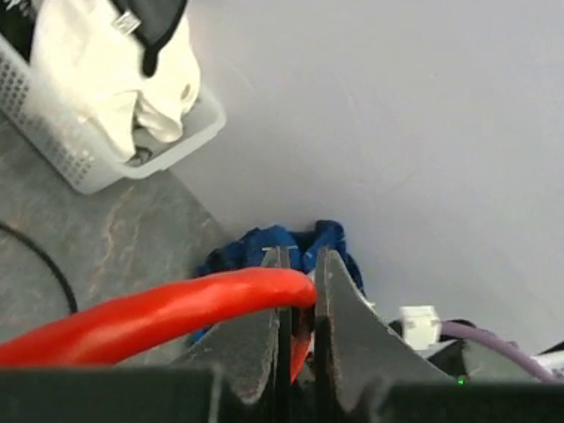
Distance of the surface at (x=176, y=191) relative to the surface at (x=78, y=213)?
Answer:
Roughly 17.2 cm
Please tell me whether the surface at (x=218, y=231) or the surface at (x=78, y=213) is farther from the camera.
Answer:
The surface at (x=218, y=231)
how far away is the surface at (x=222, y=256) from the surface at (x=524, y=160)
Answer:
Roughly 40.6 cm
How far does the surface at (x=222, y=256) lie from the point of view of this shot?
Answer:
Roughly 75.7 cm
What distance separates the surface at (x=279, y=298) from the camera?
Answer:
Roughly 9.9 cm
